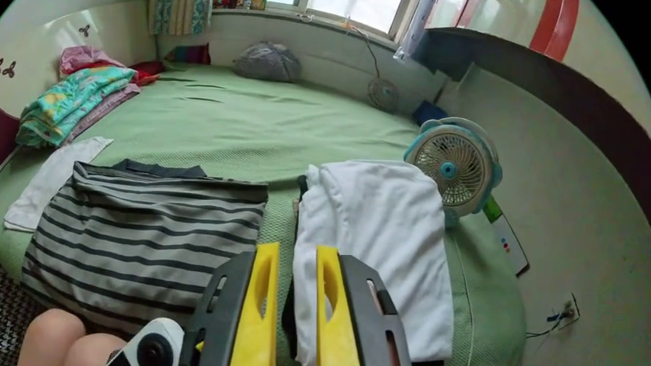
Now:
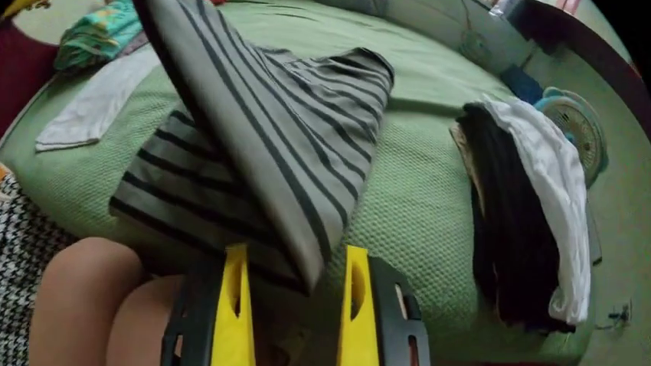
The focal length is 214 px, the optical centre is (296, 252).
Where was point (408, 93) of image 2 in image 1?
[265, 173]
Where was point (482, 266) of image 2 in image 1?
[288, 319]
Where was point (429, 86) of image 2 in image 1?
[295, 159]
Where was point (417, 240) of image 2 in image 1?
hidden
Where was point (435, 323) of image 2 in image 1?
hidden
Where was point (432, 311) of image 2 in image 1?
hidden
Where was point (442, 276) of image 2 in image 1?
hidden
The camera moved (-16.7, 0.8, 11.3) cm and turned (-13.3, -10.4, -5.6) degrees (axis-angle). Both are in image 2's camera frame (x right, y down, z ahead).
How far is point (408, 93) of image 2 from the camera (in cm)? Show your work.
Match in image 1: (265, 173)
Lens distortion: too large to triangulate
Estimated depth ≈ 29.4 cm
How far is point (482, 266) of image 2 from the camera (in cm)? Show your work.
Match in image 1: (288, 319)
Lens distortion: too large to triangulate
Estimated depth ≈ 18.2 cm
